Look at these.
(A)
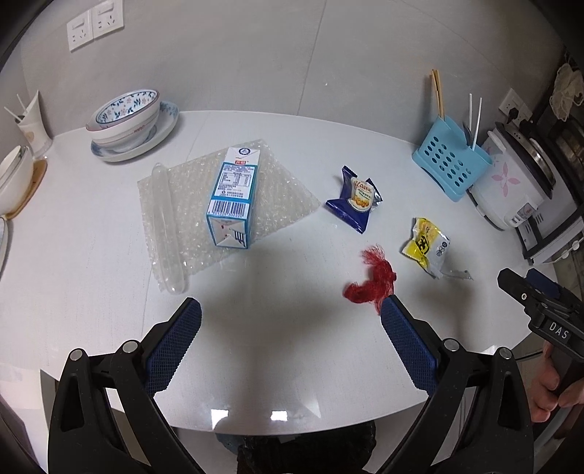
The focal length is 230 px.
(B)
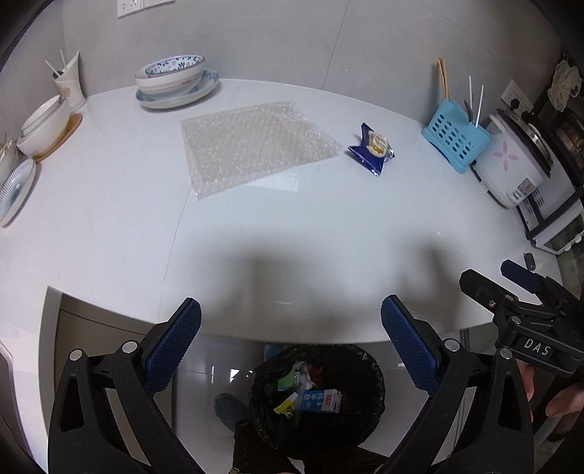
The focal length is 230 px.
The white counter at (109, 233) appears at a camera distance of 22.3 centimeters.
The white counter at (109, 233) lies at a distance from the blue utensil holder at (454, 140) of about 69.9 centimeters.
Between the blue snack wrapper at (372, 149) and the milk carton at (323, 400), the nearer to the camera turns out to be the blue snack wrapper.
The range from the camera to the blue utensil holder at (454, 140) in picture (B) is 39.9 centimeters.
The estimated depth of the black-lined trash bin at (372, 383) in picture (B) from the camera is 39.5 centimeters.
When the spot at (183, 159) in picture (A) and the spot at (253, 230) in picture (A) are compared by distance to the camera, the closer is the spot at (253, 230) in picture (A).
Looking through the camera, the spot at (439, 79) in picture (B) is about 37.2 centimeters away.
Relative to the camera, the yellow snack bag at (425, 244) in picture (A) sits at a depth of 30.4 centimeters.
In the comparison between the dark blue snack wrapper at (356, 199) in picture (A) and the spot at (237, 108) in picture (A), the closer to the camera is the dark blue snack wrapper at (356, 199) in picture (A).
